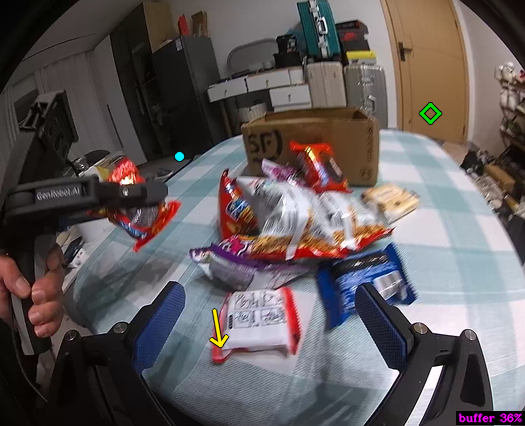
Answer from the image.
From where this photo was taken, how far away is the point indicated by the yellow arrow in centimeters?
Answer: ~14.0 centimeters
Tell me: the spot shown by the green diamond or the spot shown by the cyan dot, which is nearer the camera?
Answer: The spot shown by the green diamond
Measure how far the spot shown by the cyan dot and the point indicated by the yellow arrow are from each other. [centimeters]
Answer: ~299.7 centimeters
